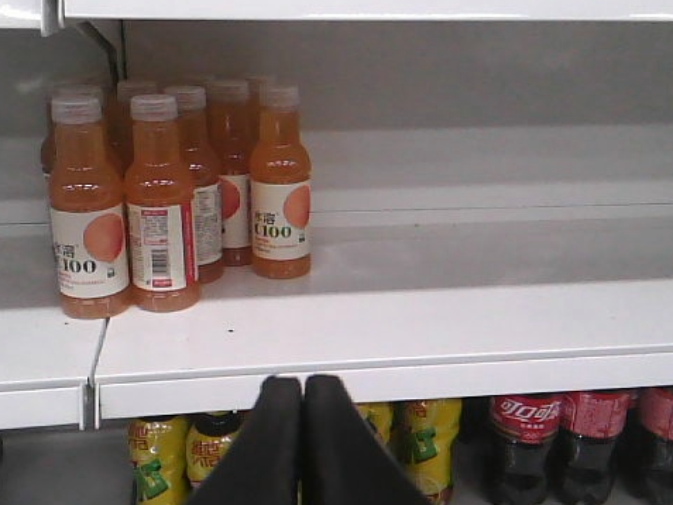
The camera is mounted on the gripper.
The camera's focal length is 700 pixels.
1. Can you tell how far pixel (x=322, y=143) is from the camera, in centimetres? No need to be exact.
The depth is 86 centimetres.
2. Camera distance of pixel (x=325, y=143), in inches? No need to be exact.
About 34 inches.
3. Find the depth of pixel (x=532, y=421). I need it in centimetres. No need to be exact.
Close to 80 centimetres.
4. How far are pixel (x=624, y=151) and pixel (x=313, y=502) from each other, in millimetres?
Around 939 millimetres.
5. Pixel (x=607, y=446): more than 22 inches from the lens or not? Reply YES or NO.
YES.
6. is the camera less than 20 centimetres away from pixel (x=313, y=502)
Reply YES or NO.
YES.
